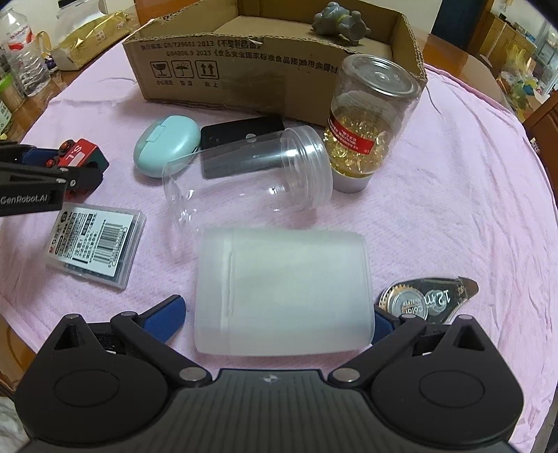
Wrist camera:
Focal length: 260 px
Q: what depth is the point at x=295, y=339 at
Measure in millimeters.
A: The depth is 111 millimeters.
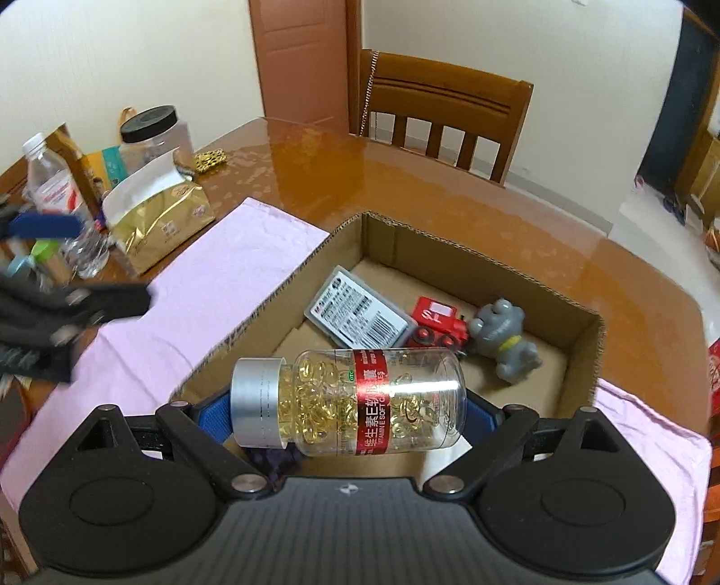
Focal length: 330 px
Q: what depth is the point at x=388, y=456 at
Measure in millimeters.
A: The depth is 234 millimeters.
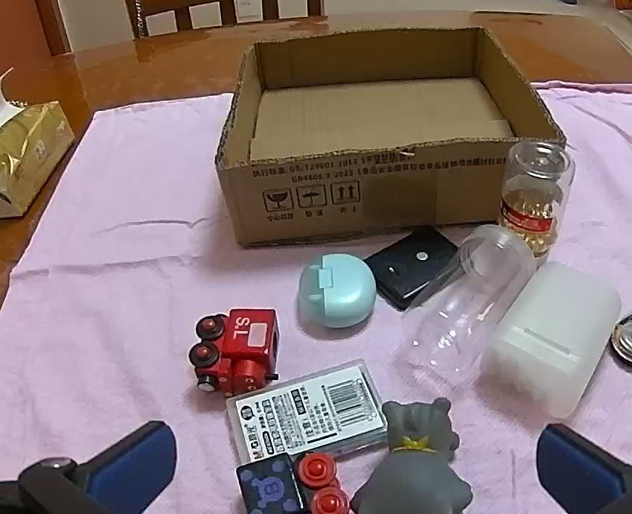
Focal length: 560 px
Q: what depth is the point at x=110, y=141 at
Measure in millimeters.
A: The depth is 569 millimeters.
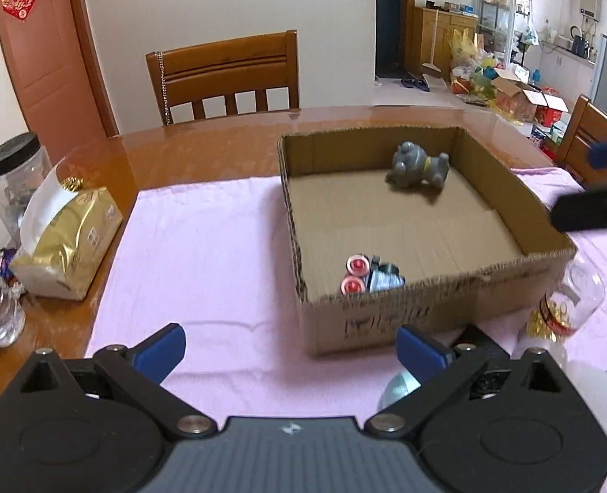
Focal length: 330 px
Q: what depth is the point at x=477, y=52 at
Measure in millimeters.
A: The depth is 2900 millimeters.
